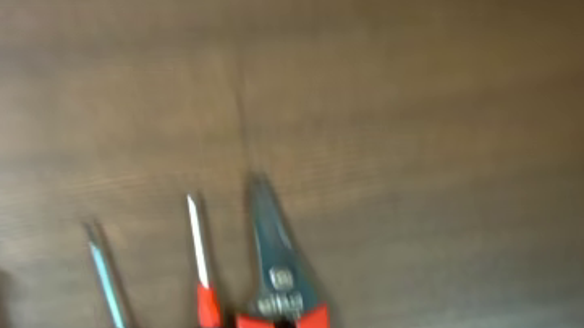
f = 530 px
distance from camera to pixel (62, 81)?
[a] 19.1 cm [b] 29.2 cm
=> b
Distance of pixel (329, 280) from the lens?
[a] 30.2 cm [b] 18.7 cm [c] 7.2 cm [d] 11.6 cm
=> a
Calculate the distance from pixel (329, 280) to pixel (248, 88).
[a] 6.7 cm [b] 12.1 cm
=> b
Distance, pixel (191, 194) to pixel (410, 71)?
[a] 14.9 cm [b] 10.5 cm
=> a
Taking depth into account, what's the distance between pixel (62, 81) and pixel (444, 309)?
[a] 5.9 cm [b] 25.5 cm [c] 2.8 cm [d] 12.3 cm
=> b
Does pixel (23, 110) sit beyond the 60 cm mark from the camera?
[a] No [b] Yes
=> a
